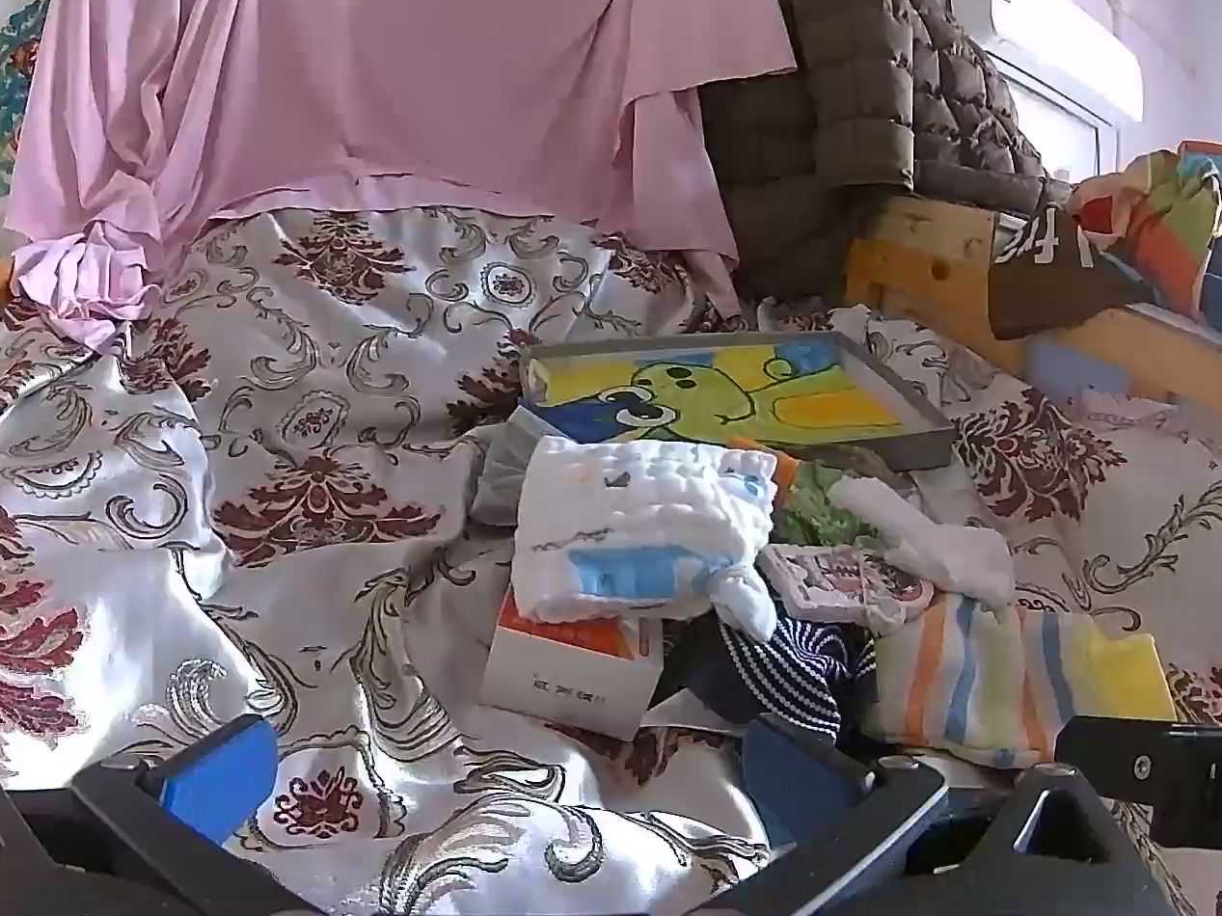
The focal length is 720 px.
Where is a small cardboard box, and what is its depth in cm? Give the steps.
Pixel: (589, 676)
Edge pixels: (493, 642), (656, 683)
Size in pixels = √((656 − 493)² + (683 − 642)²) = 168 px
True size ≈ 7.4 cm
Depth = focal length × true size / size in pixels = 720 × 7.4 / 168 = 31.7 cm
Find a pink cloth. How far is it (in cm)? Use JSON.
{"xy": [247, 49], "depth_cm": 89.7}
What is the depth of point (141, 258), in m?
0.811
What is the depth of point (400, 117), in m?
0.992
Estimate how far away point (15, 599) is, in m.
0.263
